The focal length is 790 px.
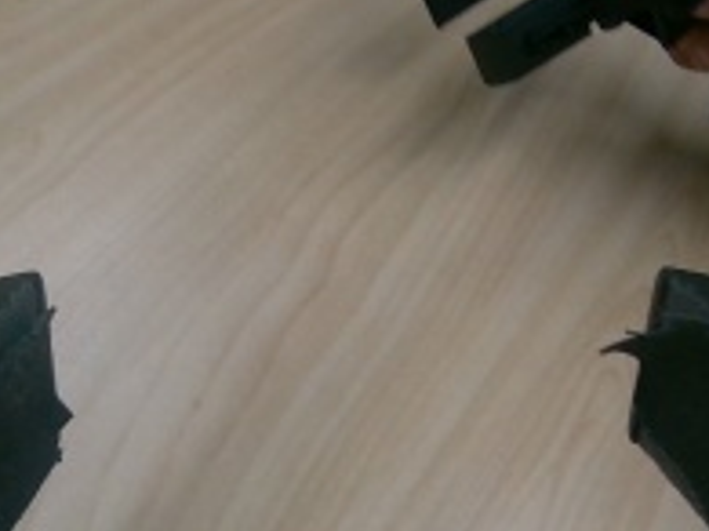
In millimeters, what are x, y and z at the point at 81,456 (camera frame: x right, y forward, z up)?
(-86, 237, -60)

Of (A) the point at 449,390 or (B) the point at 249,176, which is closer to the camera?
(A) the point at 449,390

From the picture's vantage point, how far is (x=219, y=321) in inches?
11.06

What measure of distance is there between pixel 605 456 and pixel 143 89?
0.239m

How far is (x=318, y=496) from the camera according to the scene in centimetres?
25.2

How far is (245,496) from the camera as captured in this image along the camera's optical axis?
0.245 metres

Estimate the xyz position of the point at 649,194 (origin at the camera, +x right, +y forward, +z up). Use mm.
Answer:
(138, 388, 33)

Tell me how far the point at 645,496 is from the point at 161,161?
0.224m

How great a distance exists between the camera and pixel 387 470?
10.40 inches

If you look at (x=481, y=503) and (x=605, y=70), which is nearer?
(x=481, y=503)

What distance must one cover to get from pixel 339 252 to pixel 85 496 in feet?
0.448

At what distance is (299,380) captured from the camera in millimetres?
276

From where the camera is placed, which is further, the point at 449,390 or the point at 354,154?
the point at 354,154

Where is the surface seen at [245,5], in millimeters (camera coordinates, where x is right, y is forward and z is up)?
(-55, 395, 127)

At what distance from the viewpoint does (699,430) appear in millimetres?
94

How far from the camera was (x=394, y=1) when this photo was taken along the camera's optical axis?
43.1 centimetres

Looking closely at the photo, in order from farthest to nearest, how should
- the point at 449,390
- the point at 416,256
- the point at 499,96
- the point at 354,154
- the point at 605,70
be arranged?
the point at 605,70 → the point at 499,96 → the point at 354,154 → the point at 416,256 → the point at 449,390

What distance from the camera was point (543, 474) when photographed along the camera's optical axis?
28.0cm

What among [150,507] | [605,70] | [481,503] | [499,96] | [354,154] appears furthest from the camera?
[605,70]

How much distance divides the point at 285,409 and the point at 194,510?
0.157ft

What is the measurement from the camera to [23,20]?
34.7cm

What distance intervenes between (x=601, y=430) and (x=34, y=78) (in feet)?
0.877

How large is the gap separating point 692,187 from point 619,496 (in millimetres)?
181
